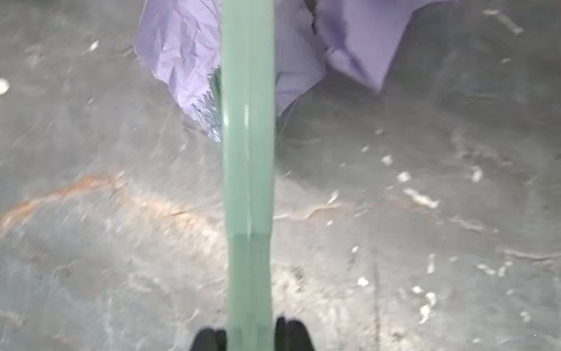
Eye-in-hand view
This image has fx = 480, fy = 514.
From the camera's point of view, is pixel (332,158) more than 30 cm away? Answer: no
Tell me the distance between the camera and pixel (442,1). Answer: approximately 19.0 cm
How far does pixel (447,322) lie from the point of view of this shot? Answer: approximately 21.6 cm
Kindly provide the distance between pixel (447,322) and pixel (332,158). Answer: approximately 7.6 cm
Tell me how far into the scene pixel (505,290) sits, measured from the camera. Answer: approximately 21.0 cm
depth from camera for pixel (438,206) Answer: approximately 20.7 cm
